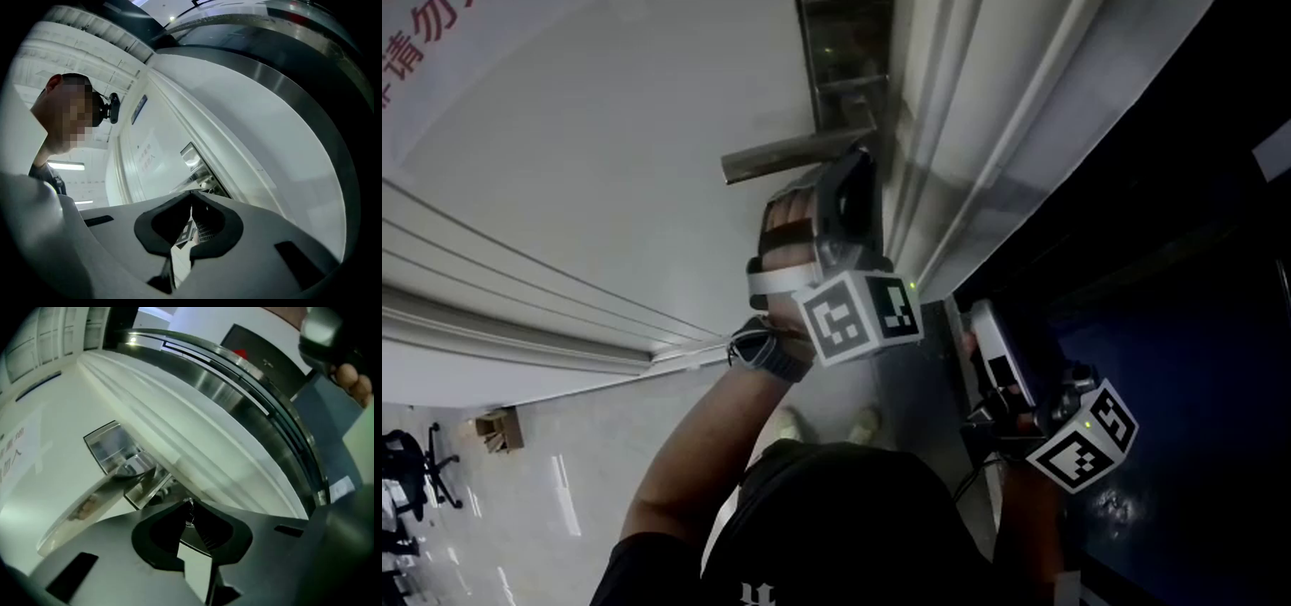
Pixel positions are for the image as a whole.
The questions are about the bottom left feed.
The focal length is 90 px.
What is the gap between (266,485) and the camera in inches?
6.17

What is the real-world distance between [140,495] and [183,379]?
0.423m

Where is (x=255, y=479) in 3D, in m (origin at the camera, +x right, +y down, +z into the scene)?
(0.133, 0.044, 0.155)

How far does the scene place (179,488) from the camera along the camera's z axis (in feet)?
0.408

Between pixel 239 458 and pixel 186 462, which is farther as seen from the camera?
pixel 239 458

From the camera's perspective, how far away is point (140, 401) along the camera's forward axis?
0.151 m

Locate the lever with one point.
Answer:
[93,503]

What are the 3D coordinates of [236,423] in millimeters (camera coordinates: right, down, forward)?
(176, -118, 299)

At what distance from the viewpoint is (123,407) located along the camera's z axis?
14.1 centimetres

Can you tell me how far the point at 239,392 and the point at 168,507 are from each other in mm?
384

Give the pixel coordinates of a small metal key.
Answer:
[191,515]

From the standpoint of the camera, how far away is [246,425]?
0.996 ft

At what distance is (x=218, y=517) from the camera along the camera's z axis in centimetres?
6.4

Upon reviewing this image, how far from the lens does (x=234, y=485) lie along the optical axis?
0.139m

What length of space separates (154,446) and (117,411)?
0.113 metres

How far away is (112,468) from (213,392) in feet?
1.229

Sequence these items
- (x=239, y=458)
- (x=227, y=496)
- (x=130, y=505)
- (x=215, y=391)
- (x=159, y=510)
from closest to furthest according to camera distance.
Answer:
(x=159, y=510), (x=130, y=505), (x=227, y=496), (x=239, y=458), (x=215, y=391)

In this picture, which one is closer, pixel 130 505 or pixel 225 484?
pixel 130 505

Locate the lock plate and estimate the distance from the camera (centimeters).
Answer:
(113, 447), 11.7 centimeters

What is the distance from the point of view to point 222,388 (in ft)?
0.918
